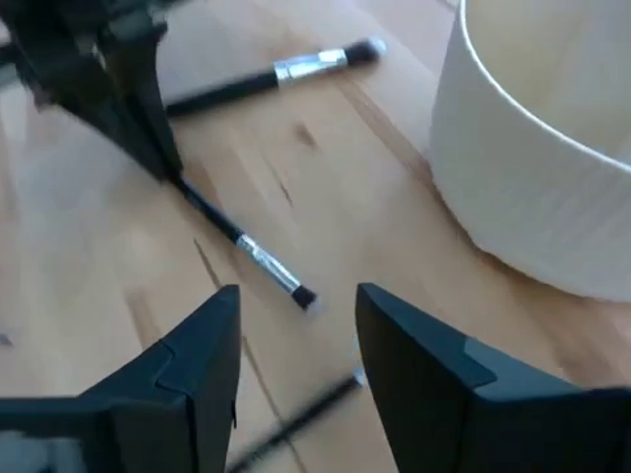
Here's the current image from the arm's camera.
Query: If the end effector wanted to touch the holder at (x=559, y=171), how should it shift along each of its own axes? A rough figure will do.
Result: right: 0.08 m, up: 0.03 m, forward: 0.03 m
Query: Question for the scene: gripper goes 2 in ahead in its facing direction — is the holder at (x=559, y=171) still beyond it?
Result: nope
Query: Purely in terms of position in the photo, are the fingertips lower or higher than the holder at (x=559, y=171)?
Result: lower
